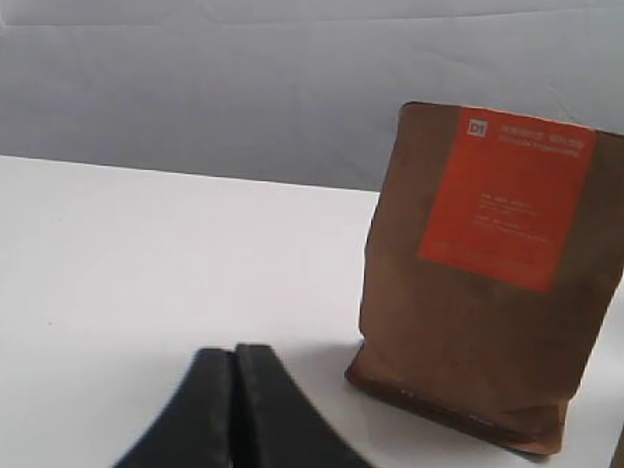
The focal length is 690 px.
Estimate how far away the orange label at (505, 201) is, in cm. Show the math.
Actual size ~ 7.9 cm
Opposite edges: (483, 274), (532, 118)
Size in the image = sqrt((532 - 483)**2 + (274 - 118)**2) = 164 px
Depth = focal length * actual size / size in the image = 690 * 7.9 / 164 = 33.2 cm
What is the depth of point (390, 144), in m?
0.828
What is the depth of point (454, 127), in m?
0.342
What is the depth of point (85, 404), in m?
0.401
